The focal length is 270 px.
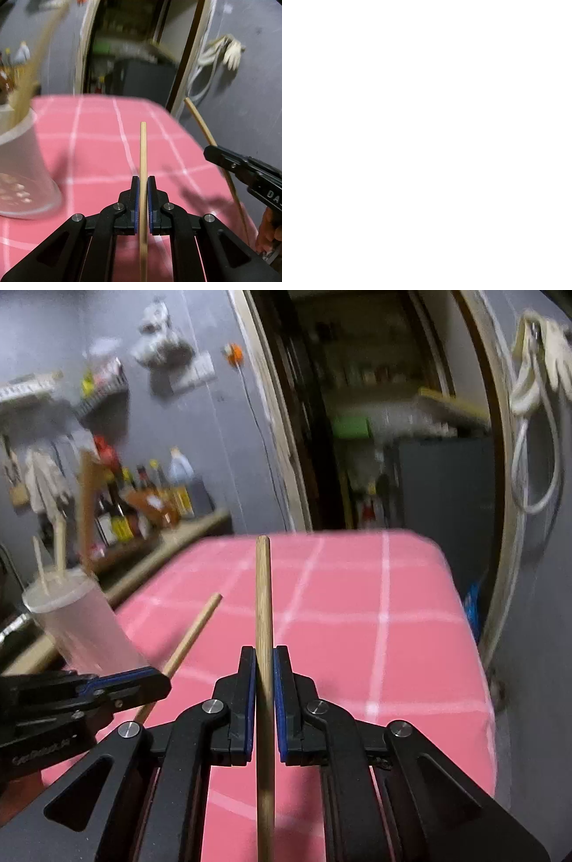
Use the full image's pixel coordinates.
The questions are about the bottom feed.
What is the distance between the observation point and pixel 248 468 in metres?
0.805

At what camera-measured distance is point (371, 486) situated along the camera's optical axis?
6.015 feet

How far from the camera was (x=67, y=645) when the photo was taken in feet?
0.682

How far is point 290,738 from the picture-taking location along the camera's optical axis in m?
0.069

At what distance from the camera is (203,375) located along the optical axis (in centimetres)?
65.9

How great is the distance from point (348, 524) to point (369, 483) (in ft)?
1.307

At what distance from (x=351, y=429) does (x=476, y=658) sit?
1804mm

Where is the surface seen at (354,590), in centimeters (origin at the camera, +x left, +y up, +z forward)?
(-8.4, -1.7, 32.2)

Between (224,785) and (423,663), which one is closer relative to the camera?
(224,785)

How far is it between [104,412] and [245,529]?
832 millimetres

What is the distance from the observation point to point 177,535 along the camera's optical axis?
2.443 ft

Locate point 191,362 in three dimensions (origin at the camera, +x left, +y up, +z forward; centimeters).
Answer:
(28.3, 69.8, 63.8)

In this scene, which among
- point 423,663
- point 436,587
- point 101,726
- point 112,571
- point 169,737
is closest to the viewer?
point 169,737

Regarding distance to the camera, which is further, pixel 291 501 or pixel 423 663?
pixel 291 501

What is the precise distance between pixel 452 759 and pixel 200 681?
0.236m

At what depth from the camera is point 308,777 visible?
147 millimetres

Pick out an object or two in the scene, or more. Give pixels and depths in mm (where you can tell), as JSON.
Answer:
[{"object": "glove", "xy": [562, 369]}, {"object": "cup", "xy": [82, 629], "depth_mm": 195}]

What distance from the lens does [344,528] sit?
171.9 cm
